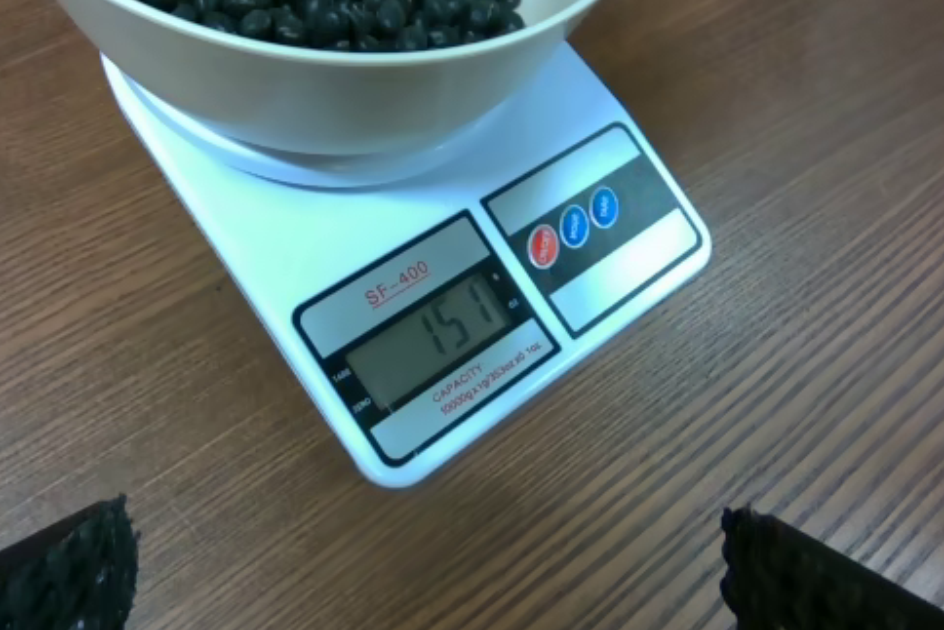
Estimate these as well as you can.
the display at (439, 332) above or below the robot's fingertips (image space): above
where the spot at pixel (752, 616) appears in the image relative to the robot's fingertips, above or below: below
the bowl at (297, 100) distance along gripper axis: 7.3 cm
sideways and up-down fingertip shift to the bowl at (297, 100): 3.2 cm to the left, then 5.4 cm up
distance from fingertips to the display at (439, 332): 10.6 cm
